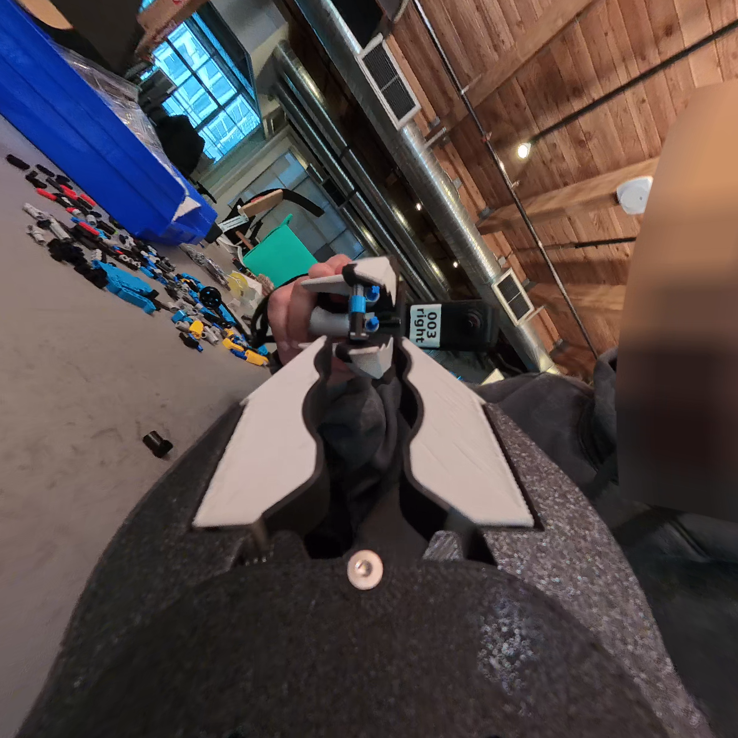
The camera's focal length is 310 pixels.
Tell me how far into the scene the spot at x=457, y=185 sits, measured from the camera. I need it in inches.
about 159.5 in
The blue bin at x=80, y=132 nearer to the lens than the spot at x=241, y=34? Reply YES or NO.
YES
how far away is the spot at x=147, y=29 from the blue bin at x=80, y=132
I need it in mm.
about 4331 mm
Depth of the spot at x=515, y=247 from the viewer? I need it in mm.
about 4244 mm
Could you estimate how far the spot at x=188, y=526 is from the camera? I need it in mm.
about 62 mm
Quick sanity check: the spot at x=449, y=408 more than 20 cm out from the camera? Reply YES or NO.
NO
